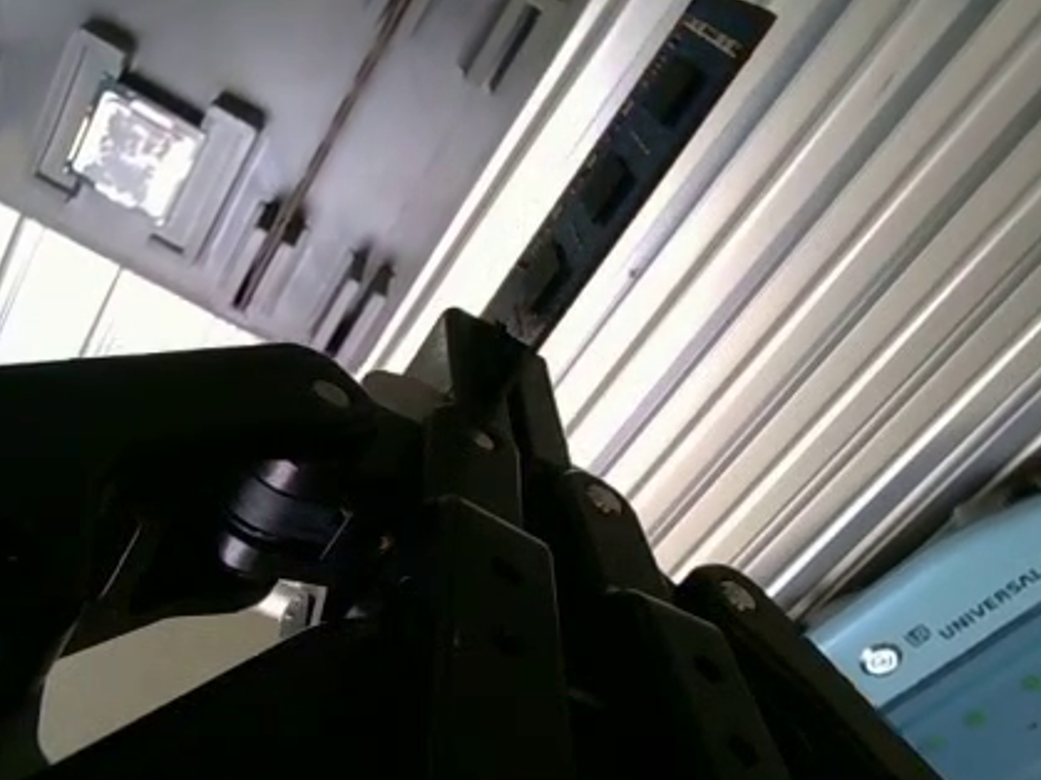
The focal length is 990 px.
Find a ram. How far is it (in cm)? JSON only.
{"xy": [637, 145], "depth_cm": 14.1}
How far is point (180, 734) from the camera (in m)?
0.071
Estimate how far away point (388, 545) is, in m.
0.107
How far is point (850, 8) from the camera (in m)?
0.314
